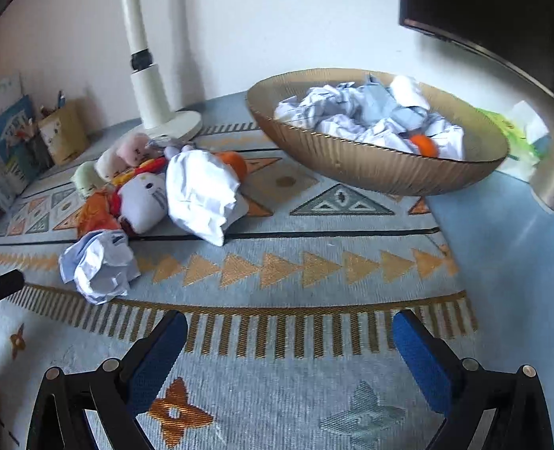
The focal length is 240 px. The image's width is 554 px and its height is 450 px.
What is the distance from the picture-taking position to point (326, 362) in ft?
0.361

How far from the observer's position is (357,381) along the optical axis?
0.101 m

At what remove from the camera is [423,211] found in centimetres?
18.1

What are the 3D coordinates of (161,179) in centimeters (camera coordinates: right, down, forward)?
(-9.8, -4.0, 19.0)

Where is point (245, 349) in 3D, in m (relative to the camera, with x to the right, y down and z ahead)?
(-0.017, 0.066, 0.119)

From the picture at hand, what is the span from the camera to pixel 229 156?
0.667ft

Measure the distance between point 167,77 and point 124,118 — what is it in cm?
13.0

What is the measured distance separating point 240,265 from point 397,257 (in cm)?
10.7

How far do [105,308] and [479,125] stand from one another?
391mm

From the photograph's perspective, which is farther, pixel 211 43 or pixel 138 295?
pixel 211 43

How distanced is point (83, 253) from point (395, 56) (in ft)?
1.488

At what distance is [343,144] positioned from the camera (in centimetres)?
12.5

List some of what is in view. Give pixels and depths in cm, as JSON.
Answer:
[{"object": "bowl", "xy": [384, 167], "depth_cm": 12.8}]

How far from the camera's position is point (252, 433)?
0.086 metres

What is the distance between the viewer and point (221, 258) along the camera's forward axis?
0.164 meters

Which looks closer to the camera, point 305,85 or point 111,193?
point 111,193

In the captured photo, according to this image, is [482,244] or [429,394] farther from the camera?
[482,244]

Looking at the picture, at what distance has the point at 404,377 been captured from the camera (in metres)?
0.097
